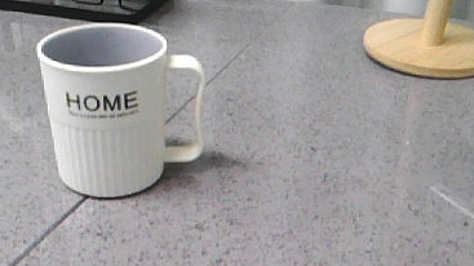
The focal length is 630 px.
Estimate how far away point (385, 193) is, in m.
0.434
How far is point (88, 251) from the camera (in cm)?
38.4
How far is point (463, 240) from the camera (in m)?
0.390
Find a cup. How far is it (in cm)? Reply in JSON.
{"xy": [102, 70], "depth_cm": 37.3}
